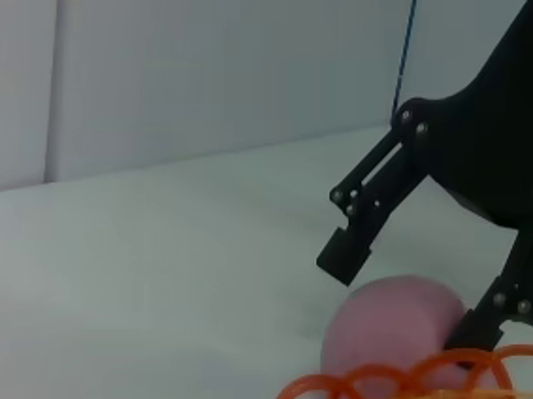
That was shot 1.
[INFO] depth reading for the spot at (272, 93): 772 mm.
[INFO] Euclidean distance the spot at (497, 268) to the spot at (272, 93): 230 mm.
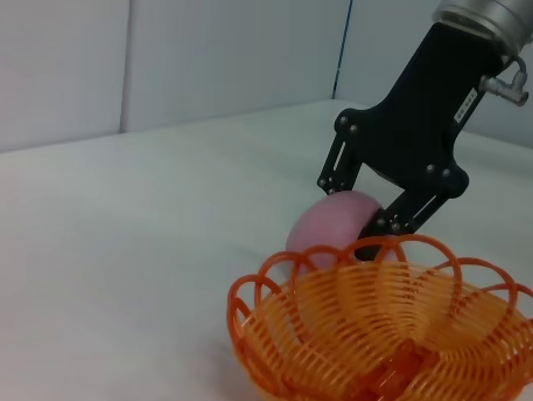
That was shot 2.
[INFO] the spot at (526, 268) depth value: 494 mm.
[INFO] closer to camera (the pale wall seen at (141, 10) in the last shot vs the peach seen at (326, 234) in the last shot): The peach.
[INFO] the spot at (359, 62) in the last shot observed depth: 889 mm.
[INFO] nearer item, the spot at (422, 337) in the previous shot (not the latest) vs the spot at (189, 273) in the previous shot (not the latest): The spot at (422, 337) in the previous shot (not the latest).
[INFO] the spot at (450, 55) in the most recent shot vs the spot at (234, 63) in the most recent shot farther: The spot at (234, 63) in the most recent shot.
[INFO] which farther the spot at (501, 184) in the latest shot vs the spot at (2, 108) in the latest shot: The spot at (501, 184) in the latest shot.
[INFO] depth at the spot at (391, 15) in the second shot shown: 856 mm.
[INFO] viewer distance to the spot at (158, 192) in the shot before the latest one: 657 mm.
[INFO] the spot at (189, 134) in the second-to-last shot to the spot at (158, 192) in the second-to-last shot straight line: 72 mm.
